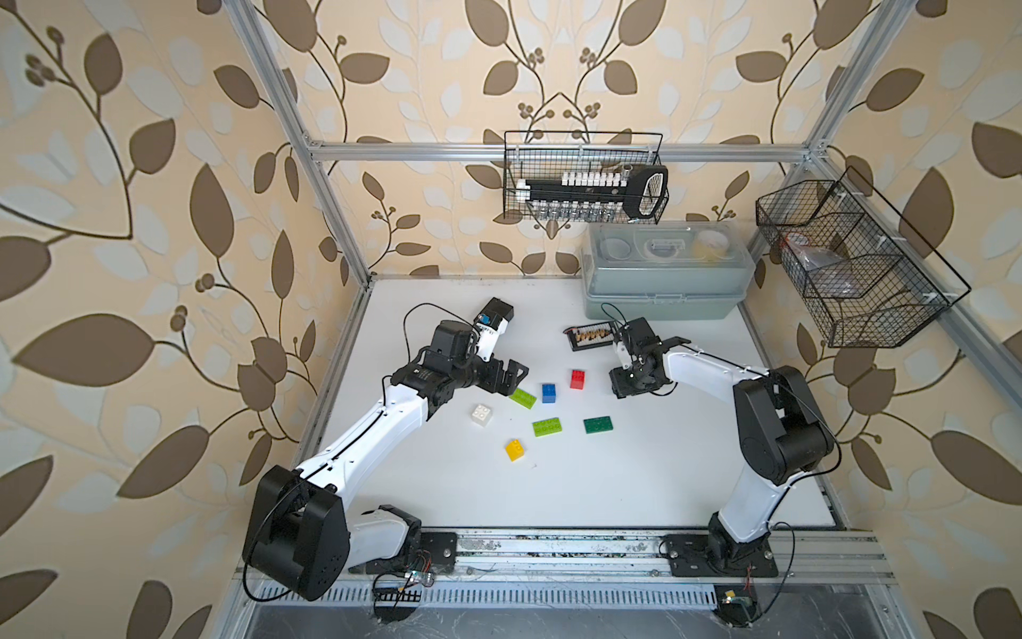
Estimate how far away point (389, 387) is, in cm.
57.2
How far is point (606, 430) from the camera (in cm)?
91.5
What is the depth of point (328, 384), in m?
1.054
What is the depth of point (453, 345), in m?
0.639
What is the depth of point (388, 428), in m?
0.510
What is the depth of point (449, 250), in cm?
118.5
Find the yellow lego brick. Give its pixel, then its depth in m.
(514, 447), 0.869 m
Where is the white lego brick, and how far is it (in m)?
(481, 415), 0.904 m
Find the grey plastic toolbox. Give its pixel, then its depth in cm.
(631, 270), 96.0 cm
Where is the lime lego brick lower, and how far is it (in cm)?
(546, 427), 91.6 cm
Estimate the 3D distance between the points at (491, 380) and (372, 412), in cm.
24.9
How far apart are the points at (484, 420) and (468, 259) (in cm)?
52.8
